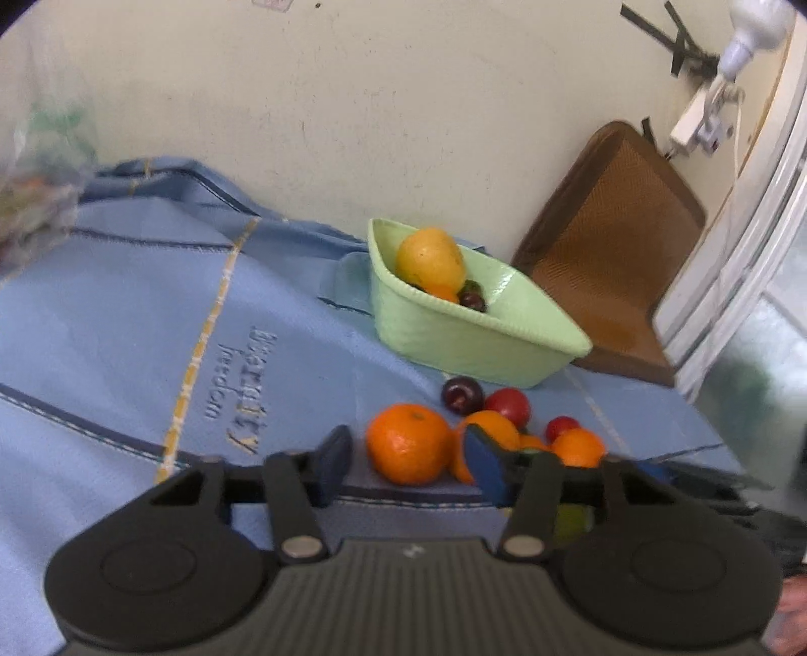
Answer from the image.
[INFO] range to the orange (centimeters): 15
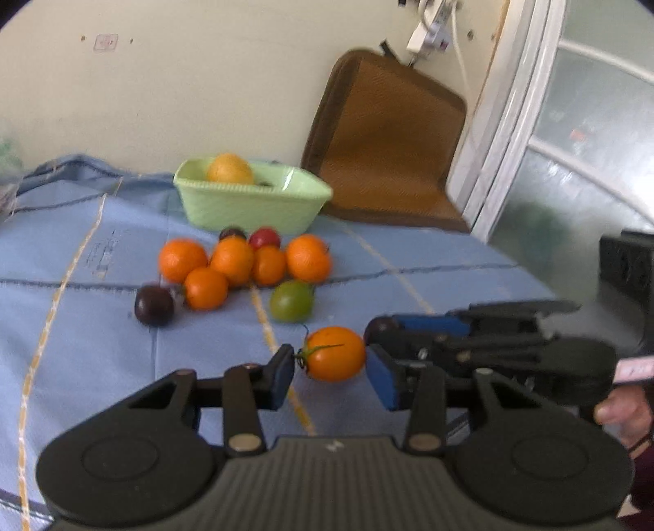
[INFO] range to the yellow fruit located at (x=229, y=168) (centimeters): 35
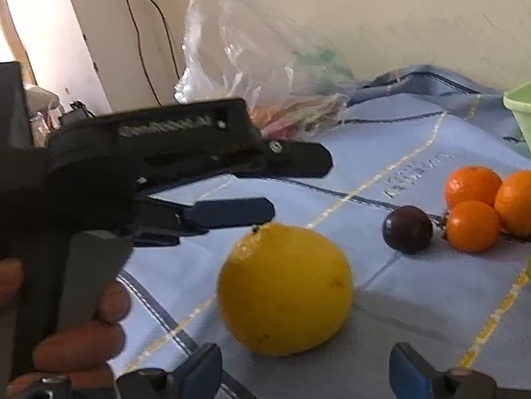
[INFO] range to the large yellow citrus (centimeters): 19
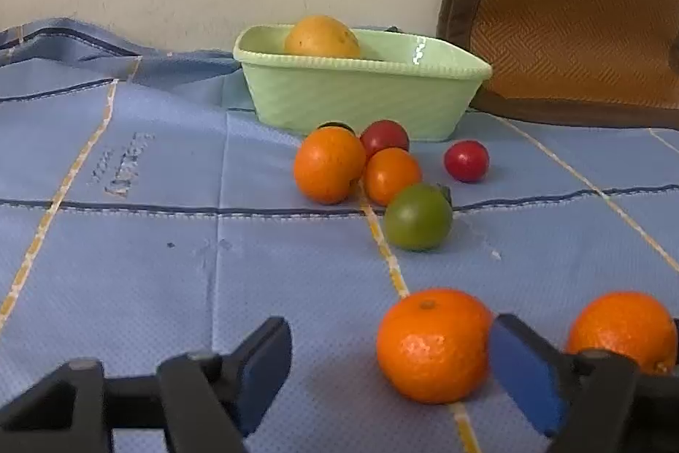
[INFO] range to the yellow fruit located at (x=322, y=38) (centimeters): 41
